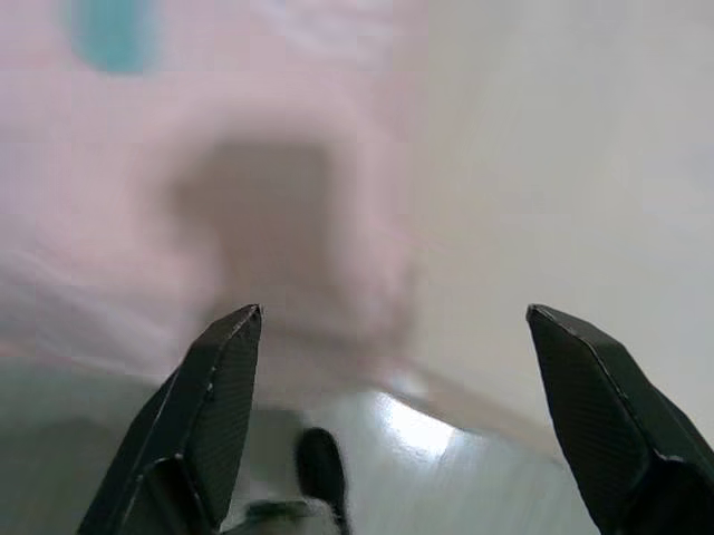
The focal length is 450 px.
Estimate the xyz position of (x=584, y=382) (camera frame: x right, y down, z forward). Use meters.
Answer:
(0.042, 0.023, 0.083)

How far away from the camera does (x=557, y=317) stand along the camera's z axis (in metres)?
0.101

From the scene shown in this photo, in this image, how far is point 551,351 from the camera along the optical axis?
97mm

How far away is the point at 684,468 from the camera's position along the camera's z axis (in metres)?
0.064

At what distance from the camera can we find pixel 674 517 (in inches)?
2.69

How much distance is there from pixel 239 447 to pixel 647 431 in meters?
0.072

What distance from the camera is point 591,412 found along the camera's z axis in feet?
0.264

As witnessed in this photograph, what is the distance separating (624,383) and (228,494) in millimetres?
73

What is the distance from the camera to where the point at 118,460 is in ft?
0.219

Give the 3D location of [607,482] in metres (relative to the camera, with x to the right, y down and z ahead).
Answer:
(0.042, 0.037, 0.076)

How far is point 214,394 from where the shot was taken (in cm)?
7.8

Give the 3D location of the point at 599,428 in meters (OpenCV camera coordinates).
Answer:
(0.042, 0.029, 0.078)

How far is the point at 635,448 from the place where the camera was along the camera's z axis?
2.71 inches

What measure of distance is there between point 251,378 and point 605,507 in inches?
2.87

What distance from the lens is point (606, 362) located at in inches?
3.16
